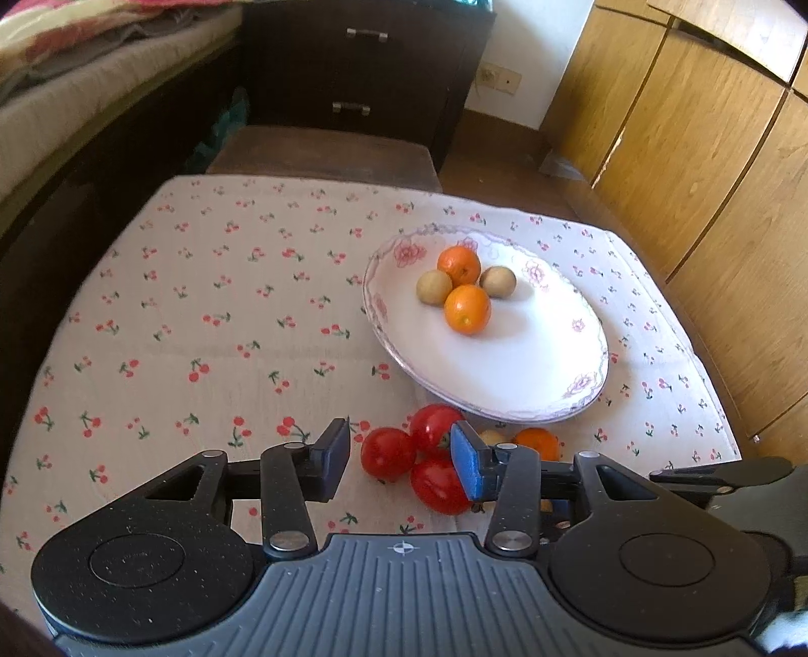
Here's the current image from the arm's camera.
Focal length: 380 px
> what is distance between the dark stool at pixel (x=323, y=152) and the cloth-covered table at pixel (x=202, y=329)
Use a full sentence.
The estimated distance from the cloth-covered table at pixel (x=202, y=329) to the dark stool at pixel (x=323, y=152) is 12.0in.
> Measure the width of the tomato at pixel (x=388, y=453) from the image. Use a full sentence.
For the tomato at pixel (x=388, y=453), the width is 1.1in.
> In this picture, how far from the camera is the drawer chest at pixel (x=364, y=76)? Use a full sentence.
From the lens, the drawer chest at pixel (x=364, y=76) is about 28.7in away.
